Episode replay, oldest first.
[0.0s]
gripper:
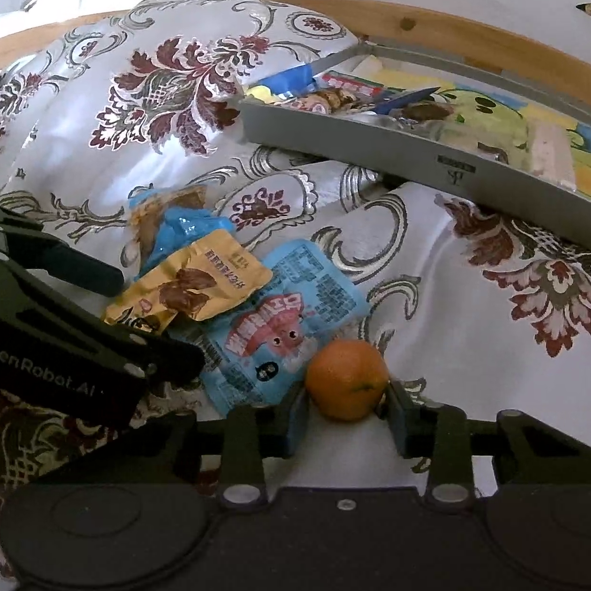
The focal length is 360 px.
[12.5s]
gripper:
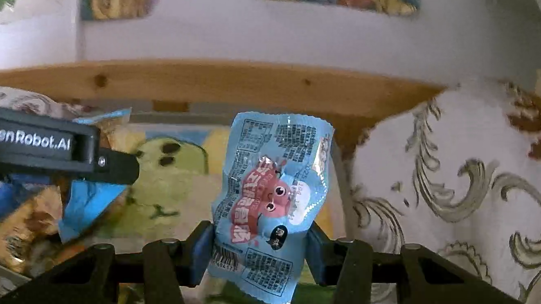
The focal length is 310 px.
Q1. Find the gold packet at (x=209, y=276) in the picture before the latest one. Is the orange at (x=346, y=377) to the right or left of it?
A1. right

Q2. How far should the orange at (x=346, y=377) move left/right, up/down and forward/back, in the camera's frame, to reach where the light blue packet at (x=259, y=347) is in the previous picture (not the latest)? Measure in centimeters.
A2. left: 4; up: 1; forward: 2

